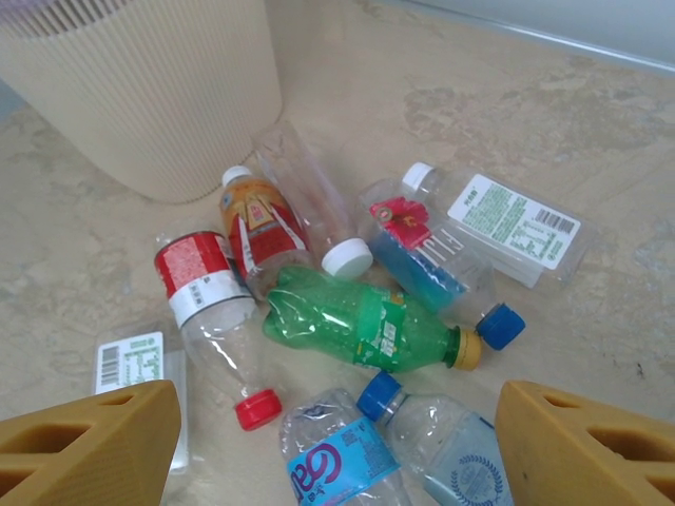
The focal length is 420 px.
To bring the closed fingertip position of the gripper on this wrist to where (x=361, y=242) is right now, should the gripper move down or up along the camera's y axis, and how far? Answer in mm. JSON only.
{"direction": "up", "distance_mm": 40}

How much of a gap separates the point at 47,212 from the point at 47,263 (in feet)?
0.222

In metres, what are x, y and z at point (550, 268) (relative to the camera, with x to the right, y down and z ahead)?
(0.162, 0.013, 0.312)

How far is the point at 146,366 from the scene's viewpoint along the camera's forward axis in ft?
1.020

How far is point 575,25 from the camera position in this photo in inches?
21.36

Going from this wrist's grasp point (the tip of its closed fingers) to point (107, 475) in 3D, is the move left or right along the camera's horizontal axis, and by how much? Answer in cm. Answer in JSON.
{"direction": "left", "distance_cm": 3.8}

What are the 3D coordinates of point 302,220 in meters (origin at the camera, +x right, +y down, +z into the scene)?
(-0.028, -0.025, 0.352)

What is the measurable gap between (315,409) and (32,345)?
28.2 centimetres

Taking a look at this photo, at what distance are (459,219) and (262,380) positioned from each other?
0.201m

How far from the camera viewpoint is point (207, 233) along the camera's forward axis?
0.339m

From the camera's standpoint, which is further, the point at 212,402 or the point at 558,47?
the point at 558,47

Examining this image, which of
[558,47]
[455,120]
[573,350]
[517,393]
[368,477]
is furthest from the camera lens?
[558,47]

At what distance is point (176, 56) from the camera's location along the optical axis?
0.994ft

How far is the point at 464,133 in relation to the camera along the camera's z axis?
0.439m

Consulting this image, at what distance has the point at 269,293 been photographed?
305 mm

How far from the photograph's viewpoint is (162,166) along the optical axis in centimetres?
37.8

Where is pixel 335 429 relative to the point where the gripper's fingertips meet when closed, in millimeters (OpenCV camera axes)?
(0, 82, 174)

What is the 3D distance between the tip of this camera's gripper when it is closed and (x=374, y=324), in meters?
0.200

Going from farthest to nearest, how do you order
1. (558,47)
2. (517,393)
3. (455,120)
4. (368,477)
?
1. (558,47)
2. (455,120)
3. (368,477)
4. (517,393)

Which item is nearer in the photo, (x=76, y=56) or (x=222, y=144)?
(x=76, y=56)

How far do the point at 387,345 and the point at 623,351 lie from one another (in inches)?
7.39

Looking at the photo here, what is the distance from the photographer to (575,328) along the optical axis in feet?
1.079

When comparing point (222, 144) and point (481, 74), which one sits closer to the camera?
point (222, 144)

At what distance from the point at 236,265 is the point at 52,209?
26.5 cm

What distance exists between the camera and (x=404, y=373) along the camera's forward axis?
32.6 centimetres

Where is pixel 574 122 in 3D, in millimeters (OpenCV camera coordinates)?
(249, -133, 429)

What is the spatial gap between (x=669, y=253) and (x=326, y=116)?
0.354m
